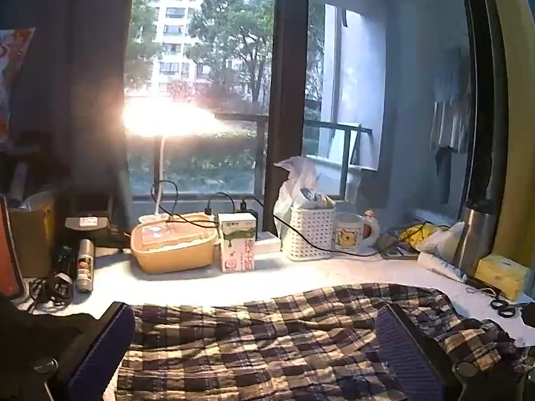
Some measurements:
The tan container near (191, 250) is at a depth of 52.0 centimeters.
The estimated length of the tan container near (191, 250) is 16.1 centimeters.
